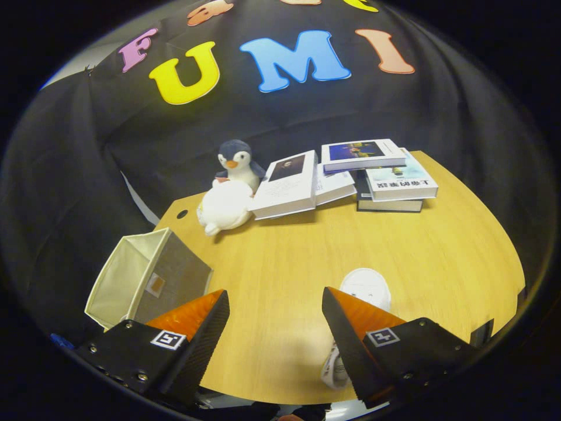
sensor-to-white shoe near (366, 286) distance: 25.6 centimeters
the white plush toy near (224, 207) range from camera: 49.2 centimeters
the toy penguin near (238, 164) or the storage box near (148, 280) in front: the storage box
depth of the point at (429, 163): 53.7 centimeters
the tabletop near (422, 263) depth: 28.1 centimeters
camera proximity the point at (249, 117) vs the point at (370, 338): the point at (370, 338)
